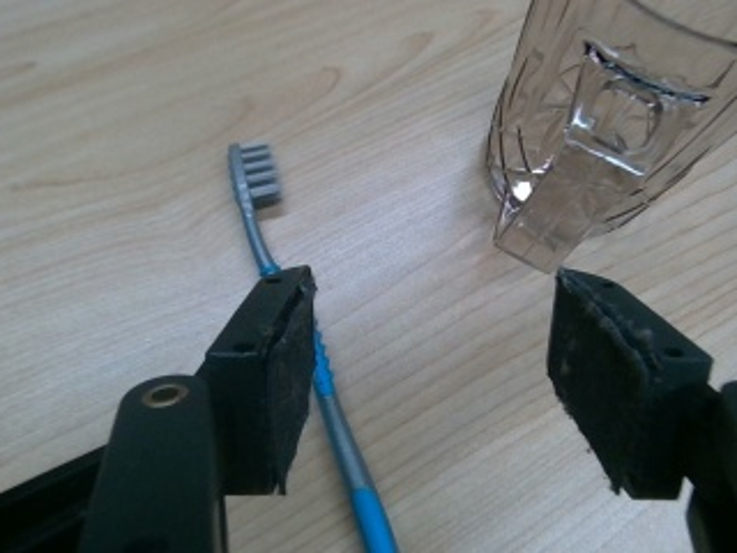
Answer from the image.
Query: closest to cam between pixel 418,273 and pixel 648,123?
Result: Pixel 648,123
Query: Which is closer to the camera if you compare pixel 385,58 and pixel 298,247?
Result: Pixel 298,247
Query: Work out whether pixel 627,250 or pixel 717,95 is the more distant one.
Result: Pixel 627,250
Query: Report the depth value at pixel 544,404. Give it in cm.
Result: About 17.5 cm
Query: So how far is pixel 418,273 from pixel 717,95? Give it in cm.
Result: About 10.8 cm
